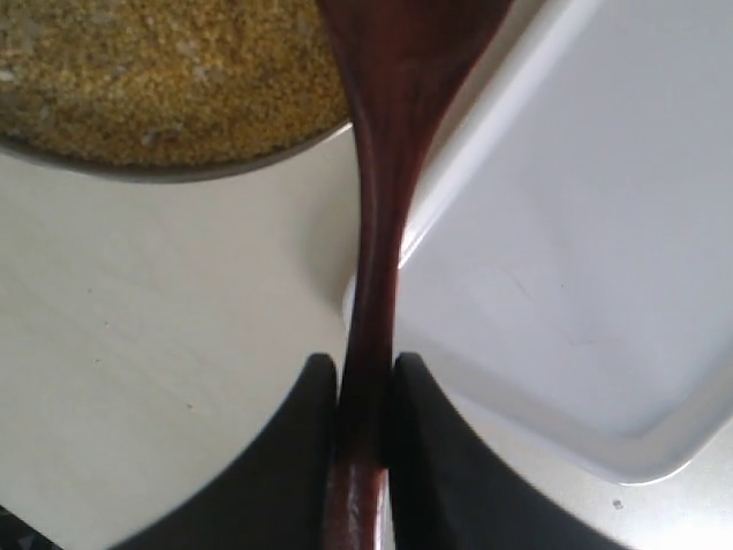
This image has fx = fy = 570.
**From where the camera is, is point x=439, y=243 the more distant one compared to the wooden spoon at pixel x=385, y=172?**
yes

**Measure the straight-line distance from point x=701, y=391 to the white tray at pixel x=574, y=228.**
about 115 millimetres

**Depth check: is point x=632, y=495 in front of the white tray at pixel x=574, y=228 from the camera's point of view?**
no

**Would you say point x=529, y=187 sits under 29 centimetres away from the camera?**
yes

